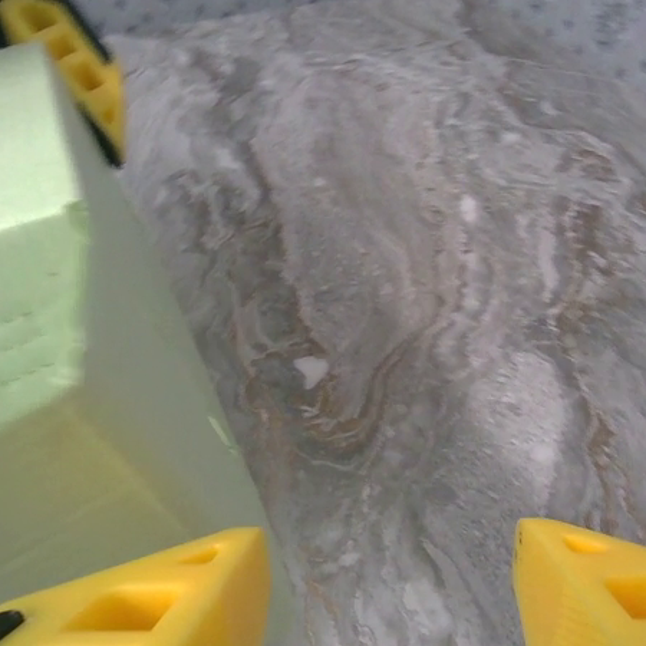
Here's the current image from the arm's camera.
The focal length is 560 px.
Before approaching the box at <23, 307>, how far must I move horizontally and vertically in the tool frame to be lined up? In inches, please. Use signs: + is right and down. [-2.7, -1.3]
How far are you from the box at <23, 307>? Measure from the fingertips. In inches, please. 3.2
